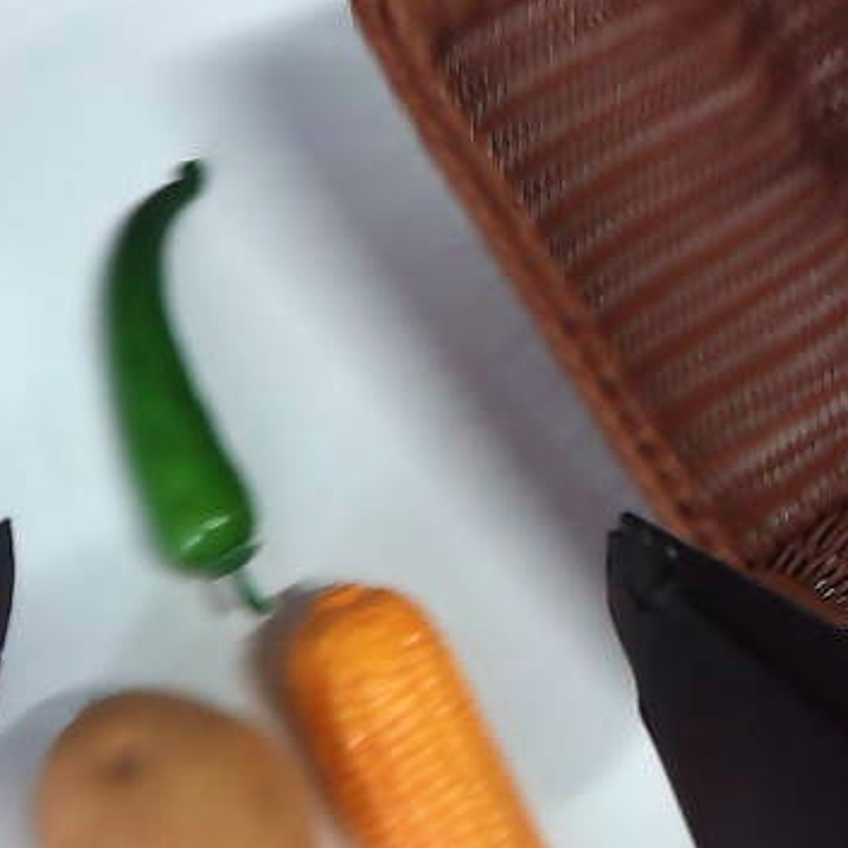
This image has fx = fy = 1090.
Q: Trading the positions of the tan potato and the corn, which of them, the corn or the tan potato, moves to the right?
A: The tan potato
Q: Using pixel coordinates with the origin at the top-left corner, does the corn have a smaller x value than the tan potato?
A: No
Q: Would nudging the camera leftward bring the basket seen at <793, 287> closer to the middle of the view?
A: No
